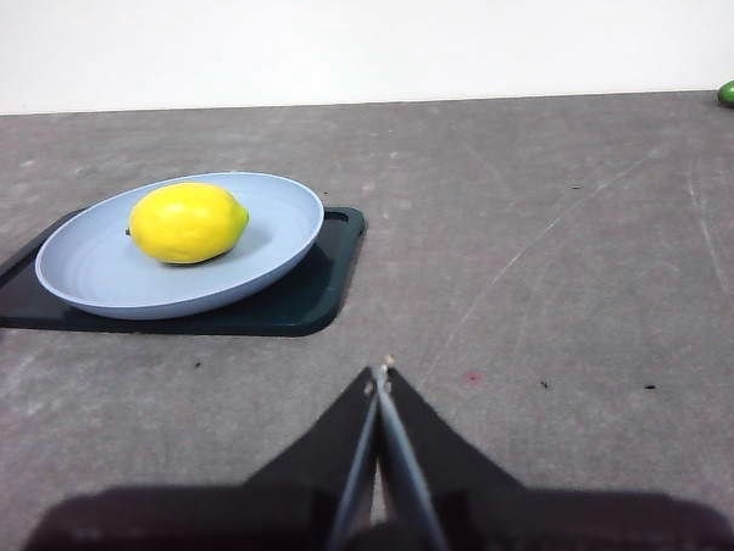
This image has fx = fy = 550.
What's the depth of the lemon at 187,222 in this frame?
Somewhere near 374 millimetres.
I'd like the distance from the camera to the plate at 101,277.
The camera is 400 millimetres from the plate at 101,277.
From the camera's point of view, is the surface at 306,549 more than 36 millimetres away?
yep
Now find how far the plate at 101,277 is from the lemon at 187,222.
roughly 82 millimetres
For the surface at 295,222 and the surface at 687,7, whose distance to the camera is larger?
The surface at 687,7, it's more distant.
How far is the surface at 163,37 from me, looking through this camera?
Depth: 759 millimetres.
